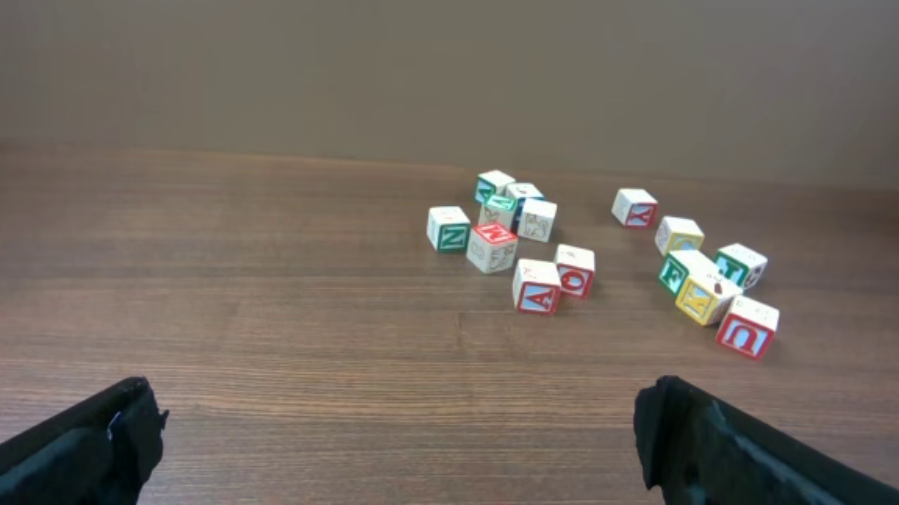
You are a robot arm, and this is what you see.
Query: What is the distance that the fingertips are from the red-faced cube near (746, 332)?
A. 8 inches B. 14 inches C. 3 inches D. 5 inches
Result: B. 14 inches
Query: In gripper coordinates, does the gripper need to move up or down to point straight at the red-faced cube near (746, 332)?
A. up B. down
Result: B. down
